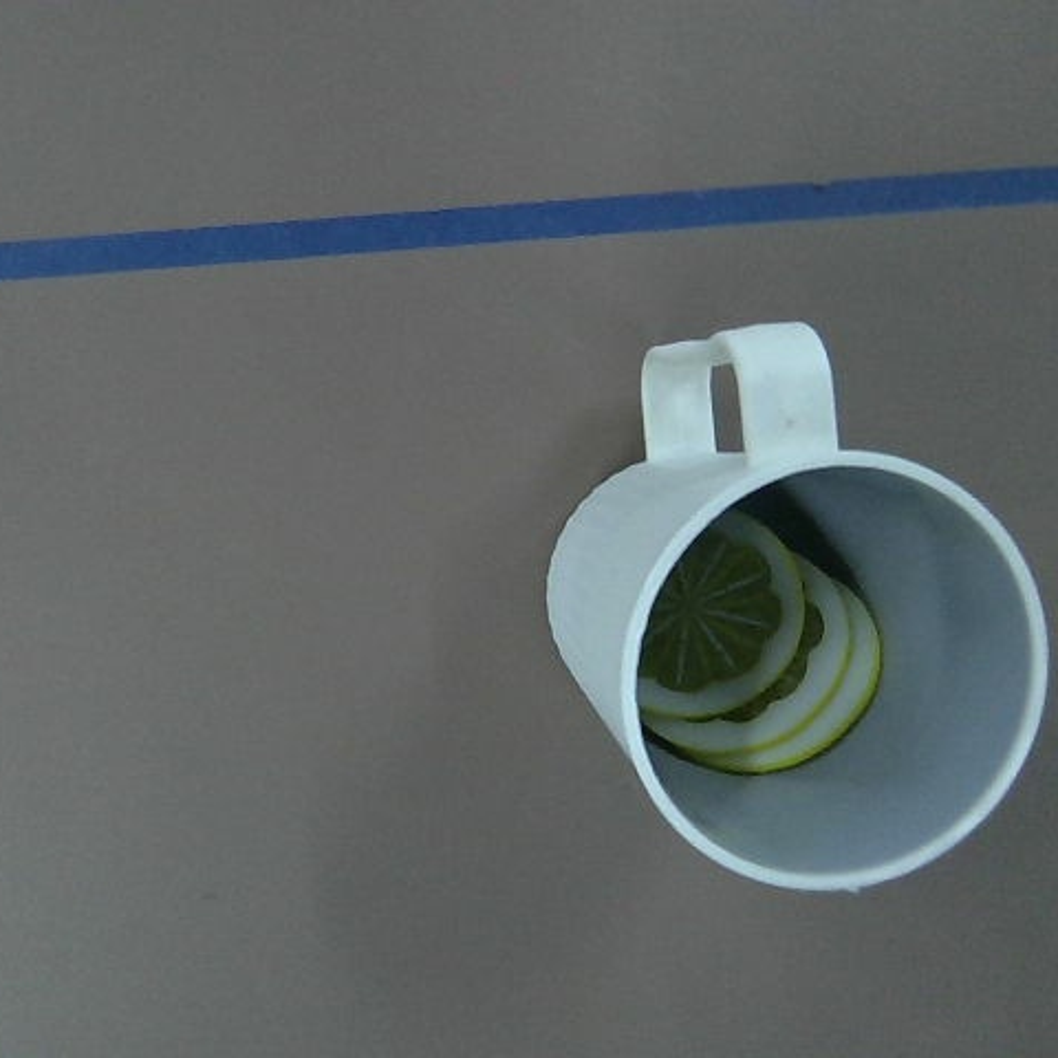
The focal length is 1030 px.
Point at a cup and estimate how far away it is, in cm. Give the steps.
Position in the image: (931, 759)
Edges: (632, 465), (979, 820)
Size in the image = √((979 − 632)² + (820 − 465)²) = 496 px
Actual size ≈ 11.0 cm
Depth = focal length × actual size ÷ size in the image = 1030 × 11.0 ÷ 496 = 22.8 cm
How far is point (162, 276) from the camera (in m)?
0.274
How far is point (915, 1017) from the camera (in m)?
0.304
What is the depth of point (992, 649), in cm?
21.1
